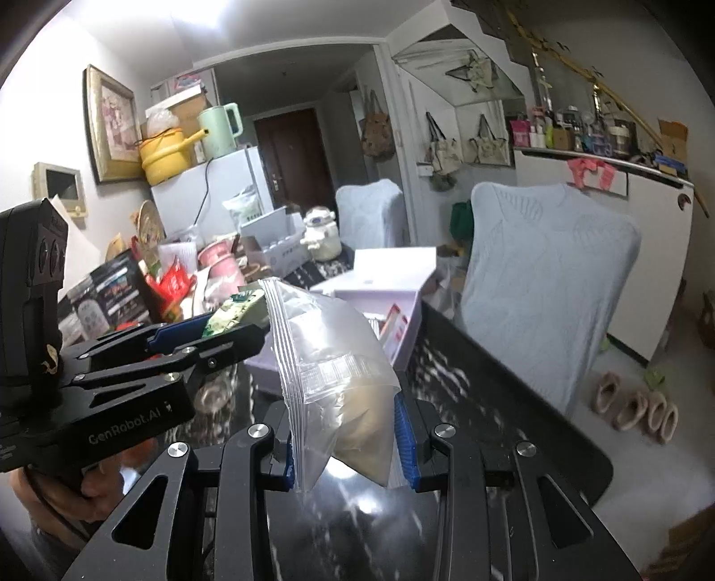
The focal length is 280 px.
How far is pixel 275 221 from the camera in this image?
82.4cm

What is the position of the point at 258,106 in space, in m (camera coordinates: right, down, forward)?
(-1.195, -2.551, 2.723)

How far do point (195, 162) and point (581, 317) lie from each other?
4.984ft

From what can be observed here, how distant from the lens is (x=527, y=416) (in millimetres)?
267

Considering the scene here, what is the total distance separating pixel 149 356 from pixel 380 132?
7.845 feet

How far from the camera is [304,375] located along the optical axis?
8.7 centimetres

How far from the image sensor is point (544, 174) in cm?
115.5

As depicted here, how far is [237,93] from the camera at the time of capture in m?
2.008

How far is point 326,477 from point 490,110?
2.857m

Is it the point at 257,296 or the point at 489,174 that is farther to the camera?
the point at 489,174

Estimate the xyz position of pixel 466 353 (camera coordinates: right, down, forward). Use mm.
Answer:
(175, 74, 389)

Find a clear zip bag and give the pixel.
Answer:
[331, 358]

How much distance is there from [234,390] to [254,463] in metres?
0.406

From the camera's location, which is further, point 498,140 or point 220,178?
point 498,140

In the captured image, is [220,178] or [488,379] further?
[220,178]

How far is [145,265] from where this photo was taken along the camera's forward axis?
0.624 meters

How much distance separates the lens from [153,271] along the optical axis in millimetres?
661

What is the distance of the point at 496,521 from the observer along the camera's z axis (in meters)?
0.174
